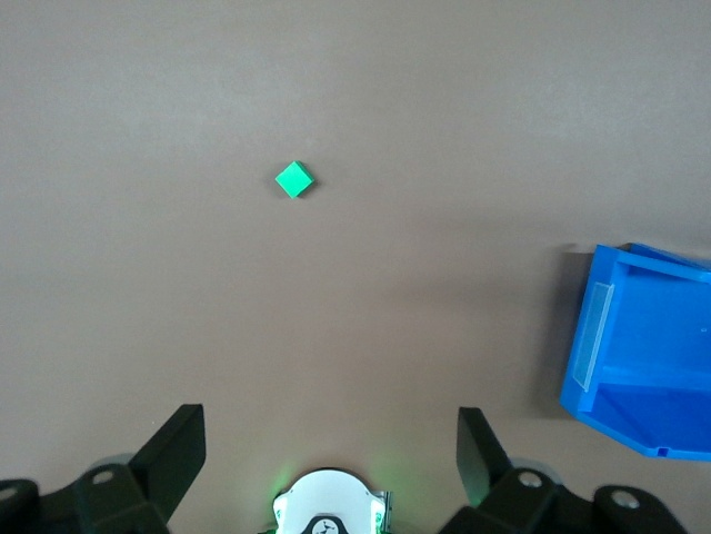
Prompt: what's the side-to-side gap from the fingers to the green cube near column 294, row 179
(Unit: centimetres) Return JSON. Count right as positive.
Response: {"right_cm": -7.3}

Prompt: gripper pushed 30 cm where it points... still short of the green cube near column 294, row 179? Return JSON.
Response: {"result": true}

